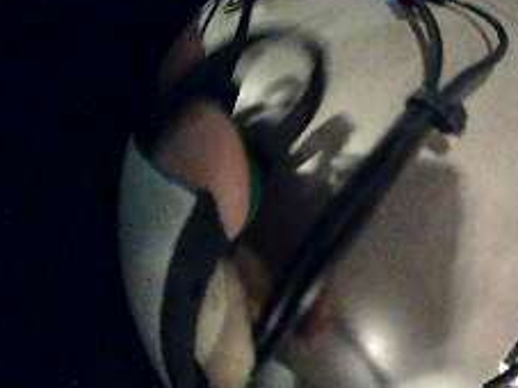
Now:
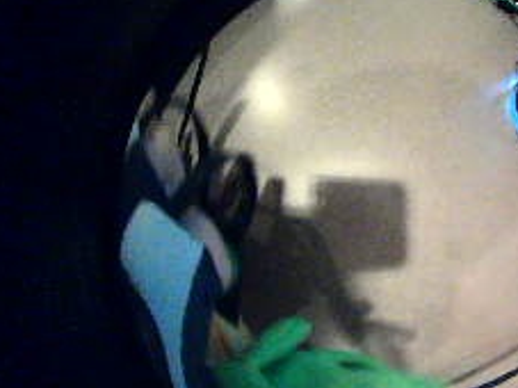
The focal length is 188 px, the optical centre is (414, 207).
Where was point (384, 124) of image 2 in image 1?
out of view
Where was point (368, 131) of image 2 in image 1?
out of view
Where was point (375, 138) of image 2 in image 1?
out of view
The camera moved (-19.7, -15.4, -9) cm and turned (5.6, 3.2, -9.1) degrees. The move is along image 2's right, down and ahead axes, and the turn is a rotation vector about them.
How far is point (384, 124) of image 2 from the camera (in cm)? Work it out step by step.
Same point in image 1: out of view, so can't triangulate
Estimated depth ~ 9.2 cm
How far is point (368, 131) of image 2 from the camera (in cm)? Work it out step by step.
Same point in image 1: out of view, so can't triangulate
Estimated depth ~ 8.9 cm
